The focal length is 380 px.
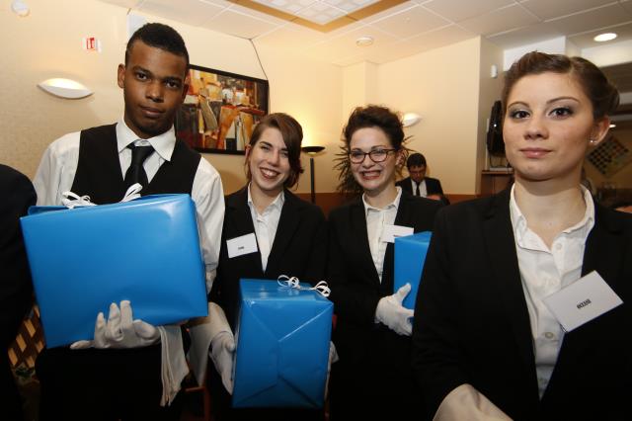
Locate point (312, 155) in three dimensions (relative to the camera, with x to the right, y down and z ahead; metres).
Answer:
(-0.05, -0.79, 5.50)

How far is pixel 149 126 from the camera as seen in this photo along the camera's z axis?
1233 millimetres

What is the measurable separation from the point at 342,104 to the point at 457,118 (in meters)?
1.84

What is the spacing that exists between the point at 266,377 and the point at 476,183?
452 cm

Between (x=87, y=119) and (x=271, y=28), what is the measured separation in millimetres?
2249

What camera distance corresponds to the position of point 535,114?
3.02ft

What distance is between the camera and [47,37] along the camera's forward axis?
343 centimetres

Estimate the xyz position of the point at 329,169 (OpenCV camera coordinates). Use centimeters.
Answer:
(20, -63, 583)

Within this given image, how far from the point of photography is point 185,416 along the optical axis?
2496mm

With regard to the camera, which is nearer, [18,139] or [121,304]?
[121,304]

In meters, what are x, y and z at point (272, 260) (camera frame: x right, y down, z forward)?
(-0.18, 0.20, 1.51)

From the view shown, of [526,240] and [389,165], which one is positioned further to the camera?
[389,165]

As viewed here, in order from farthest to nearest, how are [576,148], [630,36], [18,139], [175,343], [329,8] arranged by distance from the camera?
[630,36], [329,8], [18,139], [175,343], [576,148]

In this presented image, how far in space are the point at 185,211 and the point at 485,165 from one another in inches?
193

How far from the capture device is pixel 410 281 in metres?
1.29

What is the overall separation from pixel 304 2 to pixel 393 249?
327cm

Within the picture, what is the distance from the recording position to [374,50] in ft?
17.4

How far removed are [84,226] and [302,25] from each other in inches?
164

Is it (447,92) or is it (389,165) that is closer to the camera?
(389,165)

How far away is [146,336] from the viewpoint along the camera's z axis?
0.95 meters

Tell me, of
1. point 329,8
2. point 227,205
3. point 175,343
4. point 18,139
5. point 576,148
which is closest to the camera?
point 576,148

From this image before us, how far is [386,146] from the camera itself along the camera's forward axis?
1645 millimetres

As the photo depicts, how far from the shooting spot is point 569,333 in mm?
859
